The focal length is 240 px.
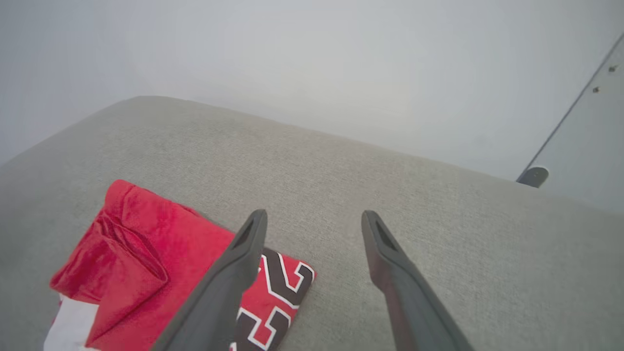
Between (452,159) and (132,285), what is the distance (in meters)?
0.607

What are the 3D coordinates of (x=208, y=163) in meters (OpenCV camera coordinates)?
(-0.155, -0.017, 0.362)

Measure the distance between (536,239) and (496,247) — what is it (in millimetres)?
58

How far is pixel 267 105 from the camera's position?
655 millimetres

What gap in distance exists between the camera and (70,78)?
75.0 centimetres

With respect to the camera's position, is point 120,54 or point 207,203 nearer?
point 207,203

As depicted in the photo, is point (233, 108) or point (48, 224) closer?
point (48, 224)

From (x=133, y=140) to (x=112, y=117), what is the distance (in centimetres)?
15.0

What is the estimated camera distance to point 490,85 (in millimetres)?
439

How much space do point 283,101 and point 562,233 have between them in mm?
577

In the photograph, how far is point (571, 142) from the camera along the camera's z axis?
17.89 inches

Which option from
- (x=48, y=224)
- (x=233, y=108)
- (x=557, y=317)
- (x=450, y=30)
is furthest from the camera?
(x=233, y=108)

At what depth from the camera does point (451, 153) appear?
1.793 feet

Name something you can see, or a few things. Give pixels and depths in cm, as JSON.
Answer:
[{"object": "garment", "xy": [146, 263], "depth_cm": 20.3}]

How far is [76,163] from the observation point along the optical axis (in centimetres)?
38.0

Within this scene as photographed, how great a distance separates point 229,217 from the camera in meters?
0.287

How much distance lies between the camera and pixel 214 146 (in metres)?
0.395

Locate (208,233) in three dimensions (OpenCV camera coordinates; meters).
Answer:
(-0.099, 0.057, 0.231)
